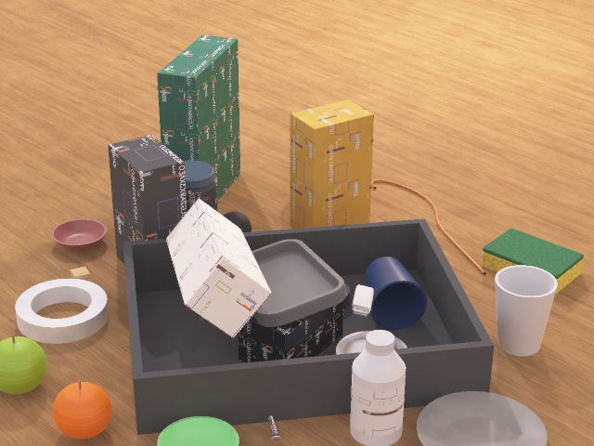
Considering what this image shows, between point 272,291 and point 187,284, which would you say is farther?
point 272,291

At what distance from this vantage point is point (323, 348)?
1428mm

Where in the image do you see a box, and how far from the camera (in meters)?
[330, 165], 1.622 meters

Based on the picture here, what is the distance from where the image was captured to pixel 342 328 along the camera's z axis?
4.766ft

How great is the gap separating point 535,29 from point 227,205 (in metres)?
0.994

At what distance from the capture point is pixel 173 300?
1528 mm

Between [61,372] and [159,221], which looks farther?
[159,221]

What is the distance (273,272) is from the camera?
4.818ft

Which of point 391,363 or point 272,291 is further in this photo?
point 272,291

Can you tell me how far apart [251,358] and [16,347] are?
0.272 m

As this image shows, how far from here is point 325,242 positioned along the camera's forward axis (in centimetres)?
155.5

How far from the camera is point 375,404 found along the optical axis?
4.101 feet

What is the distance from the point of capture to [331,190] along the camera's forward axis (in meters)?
1.641

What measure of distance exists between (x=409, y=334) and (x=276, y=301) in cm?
18.2

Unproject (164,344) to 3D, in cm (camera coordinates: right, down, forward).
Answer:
(-16.2, 14.8, 144.1)

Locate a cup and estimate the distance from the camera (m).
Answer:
[522,311], 1.387 m

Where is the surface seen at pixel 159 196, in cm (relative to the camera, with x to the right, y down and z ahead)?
(-17.6, -3.4, 150.7)

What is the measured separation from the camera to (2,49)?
92.19 inches

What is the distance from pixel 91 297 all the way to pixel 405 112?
78.8cm
